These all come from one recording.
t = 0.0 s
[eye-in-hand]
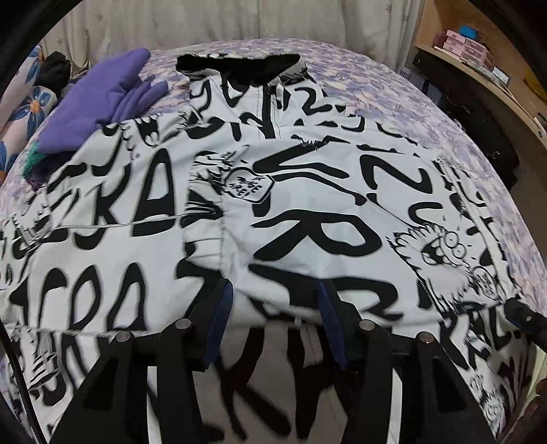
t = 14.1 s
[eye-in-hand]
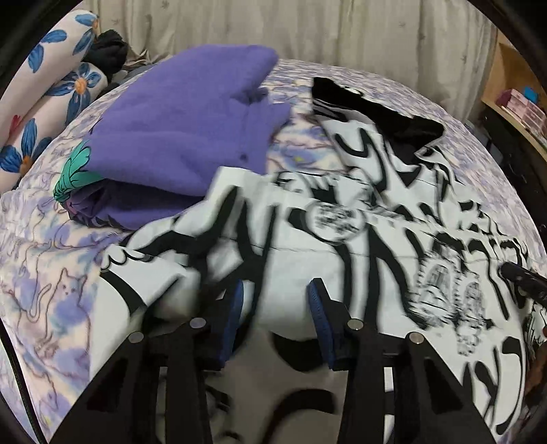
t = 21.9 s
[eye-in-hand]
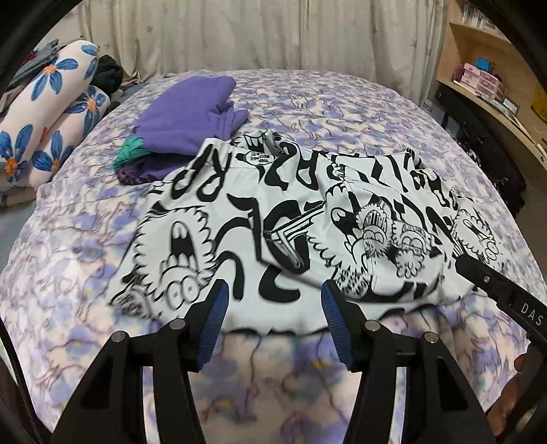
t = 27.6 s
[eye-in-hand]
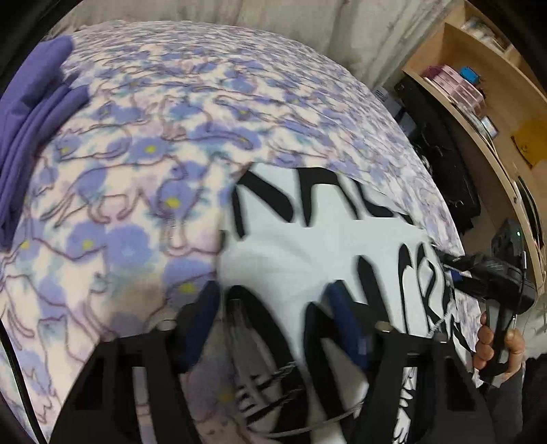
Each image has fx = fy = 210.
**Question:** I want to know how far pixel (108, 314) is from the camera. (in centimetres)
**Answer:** 11.1 centimeters

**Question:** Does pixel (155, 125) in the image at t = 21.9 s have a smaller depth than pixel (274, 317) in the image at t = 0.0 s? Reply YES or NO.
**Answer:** NO

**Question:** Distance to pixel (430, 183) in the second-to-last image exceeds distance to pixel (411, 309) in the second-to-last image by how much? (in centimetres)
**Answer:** 12.4 centimeters

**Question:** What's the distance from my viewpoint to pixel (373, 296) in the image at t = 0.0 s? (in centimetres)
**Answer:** 12.6 centimeters

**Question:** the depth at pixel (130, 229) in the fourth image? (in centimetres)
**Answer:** 14.7 centimeters

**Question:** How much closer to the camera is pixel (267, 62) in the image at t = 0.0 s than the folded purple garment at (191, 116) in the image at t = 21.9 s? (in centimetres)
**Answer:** 4.6 centimeters

